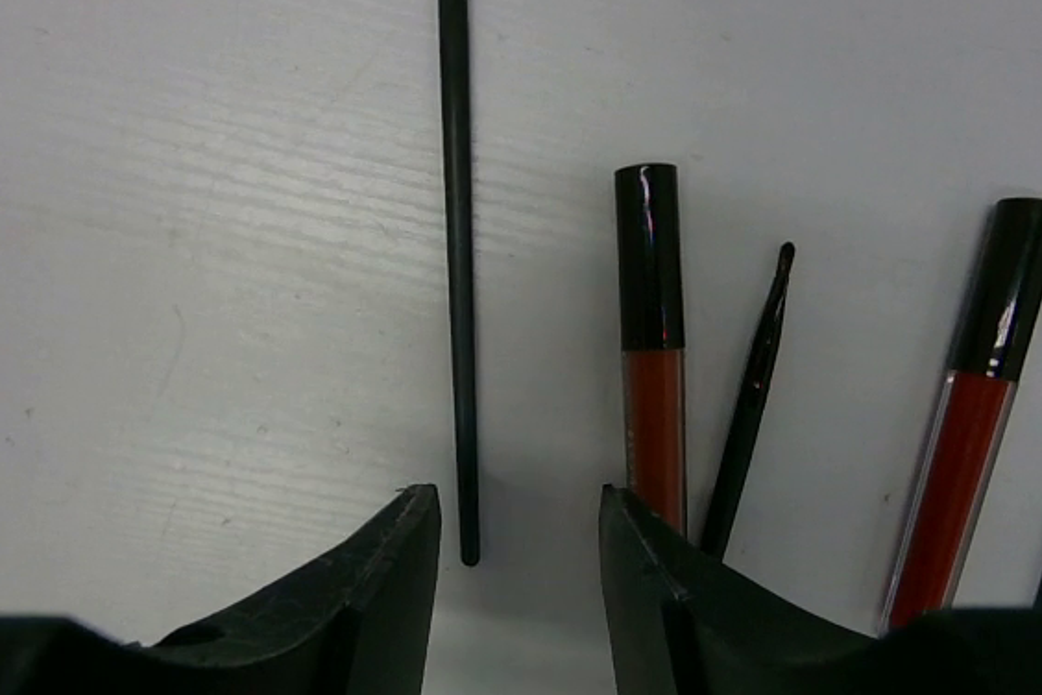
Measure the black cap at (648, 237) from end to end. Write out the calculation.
Actual span ≈ 3.7 cm
Endpoints: (645, 165), (653, 347)
Span in pixels = √((653 - 645)² + (347 - 165)²) = 182 px
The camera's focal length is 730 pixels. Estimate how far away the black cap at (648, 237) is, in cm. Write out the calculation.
Distance from the camera = focal length · actual span / span in pixels = 730 · 3.7 / 182 = 14.8 cm
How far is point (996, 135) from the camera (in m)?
0.157
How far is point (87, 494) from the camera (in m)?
0.167
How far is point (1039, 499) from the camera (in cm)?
16.9
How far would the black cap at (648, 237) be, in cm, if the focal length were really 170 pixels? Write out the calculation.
Distance from the camera = focal length · actual span / span in pixels = 170 · 3.7 / 182 = 3.5 cm
